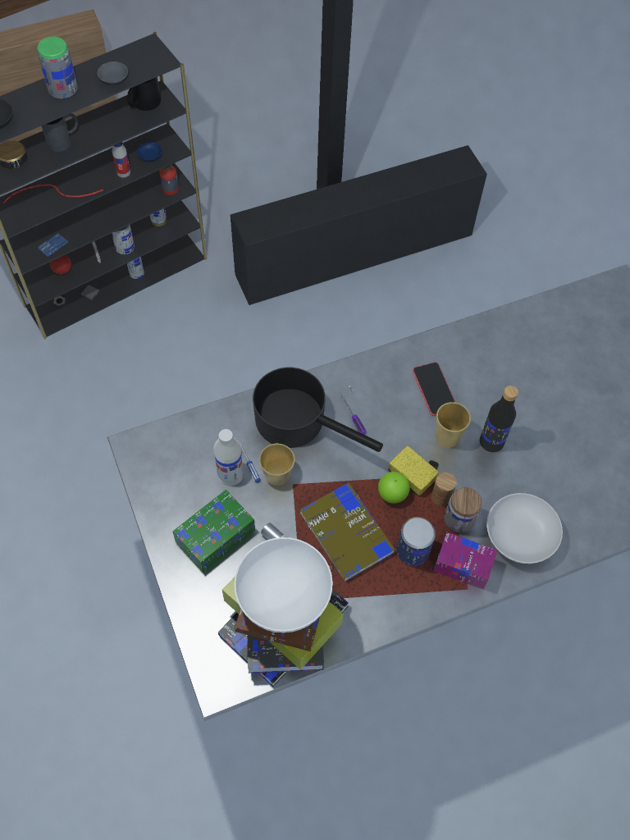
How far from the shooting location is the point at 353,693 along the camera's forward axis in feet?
9.108

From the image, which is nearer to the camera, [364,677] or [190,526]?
[190,526]

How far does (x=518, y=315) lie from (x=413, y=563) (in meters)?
0.756

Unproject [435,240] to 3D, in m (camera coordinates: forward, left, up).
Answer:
(3.555, -0.445, 0.664)

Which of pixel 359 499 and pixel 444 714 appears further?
pixel 444 714

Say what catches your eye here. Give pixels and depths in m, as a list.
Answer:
- bowl (524, 528): 2.190 m
- book (347, 531): 2.156 m

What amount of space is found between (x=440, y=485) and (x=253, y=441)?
0.462 meters

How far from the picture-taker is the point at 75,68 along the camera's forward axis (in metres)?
2.758

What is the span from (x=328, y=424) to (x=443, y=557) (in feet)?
1.306

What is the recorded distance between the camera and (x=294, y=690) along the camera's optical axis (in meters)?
2.777

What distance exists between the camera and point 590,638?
9.420ft

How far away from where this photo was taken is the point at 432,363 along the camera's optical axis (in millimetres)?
2400

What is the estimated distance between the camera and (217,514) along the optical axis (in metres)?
2.128

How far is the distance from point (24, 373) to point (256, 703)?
1380 millimetres

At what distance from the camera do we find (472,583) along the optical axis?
2.114 m

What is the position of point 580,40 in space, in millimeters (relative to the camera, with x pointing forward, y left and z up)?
(4176, -1154, 1650)

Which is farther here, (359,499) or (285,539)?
(359,499)

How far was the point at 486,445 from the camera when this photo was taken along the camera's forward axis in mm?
2274
